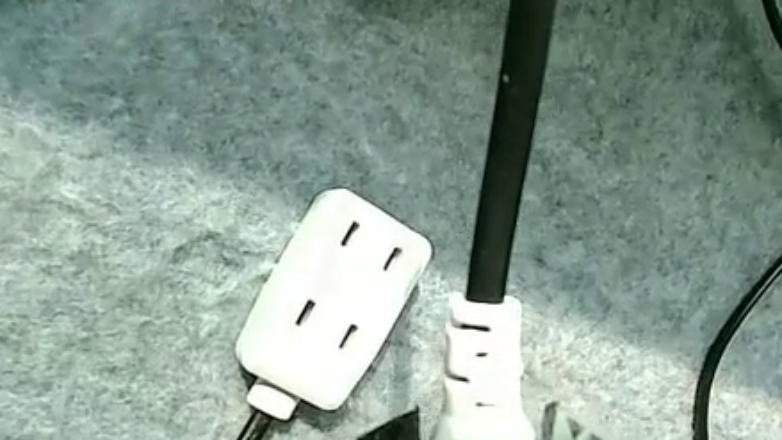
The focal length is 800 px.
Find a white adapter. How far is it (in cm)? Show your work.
Pixel: (344, 278)
Opposite edges: (268, 413), (382, 210)
Apparent size = sqrt((382 - 268)^2 + (413 - 210)^2) = 233 px
Actual size ≈ 5.7 cm
Depth = focal length * actual size / apparent size = 800 * 5.7 / 233 = 19.6 cm
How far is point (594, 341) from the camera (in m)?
0.244
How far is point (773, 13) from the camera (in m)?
0.242
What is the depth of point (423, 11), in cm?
21.0
